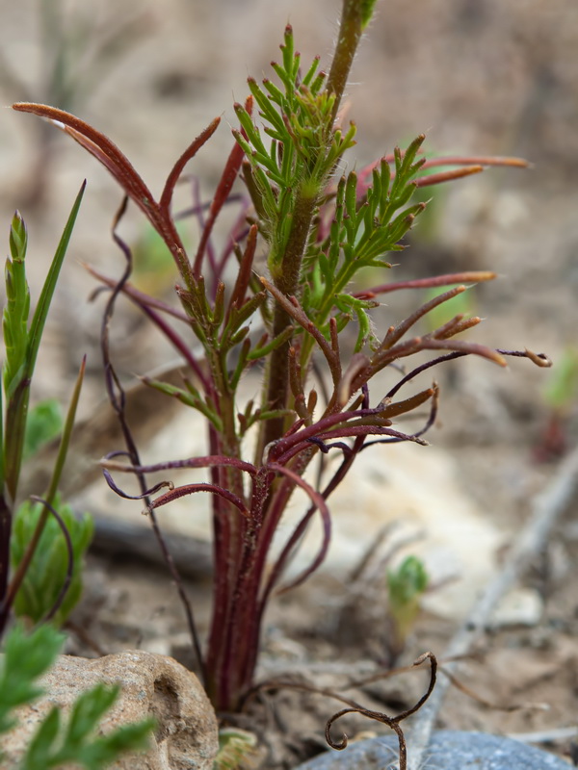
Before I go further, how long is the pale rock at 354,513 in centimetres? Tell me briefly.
close to 6.4 centimeters
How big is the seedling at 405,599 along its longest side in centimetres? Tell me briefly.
Best guess, 1.2 centimeters.
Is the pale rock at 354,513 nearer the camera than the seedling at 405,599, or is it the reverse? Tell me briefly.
The seedling, I think.
